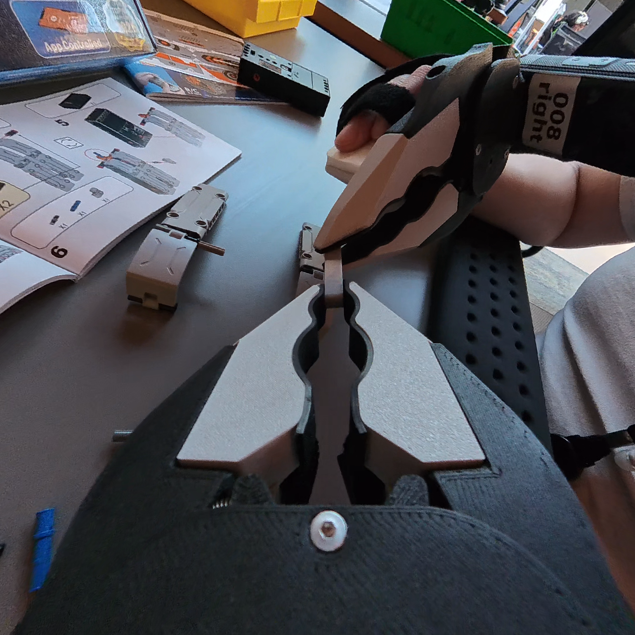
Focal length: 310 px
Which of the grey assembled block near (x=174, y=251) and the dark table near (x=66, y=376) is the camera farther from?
grey assembled block
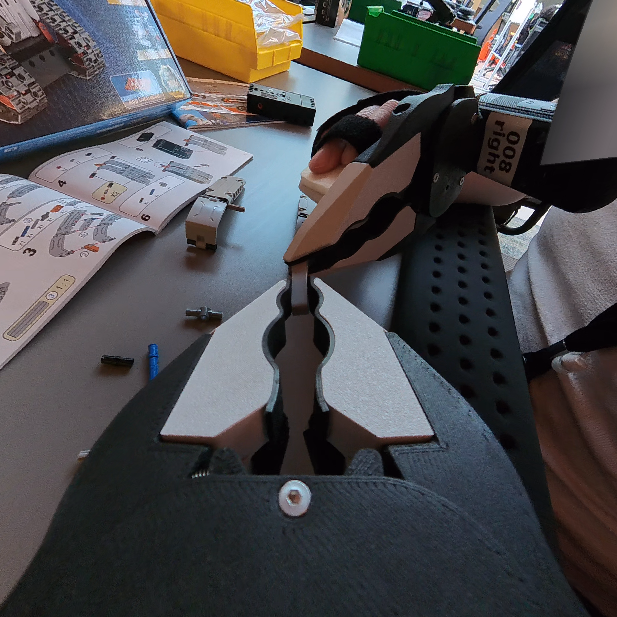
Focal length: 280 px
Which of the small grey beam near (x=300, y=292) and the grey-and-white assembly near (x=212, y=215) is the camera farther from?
grey-and-white assembly
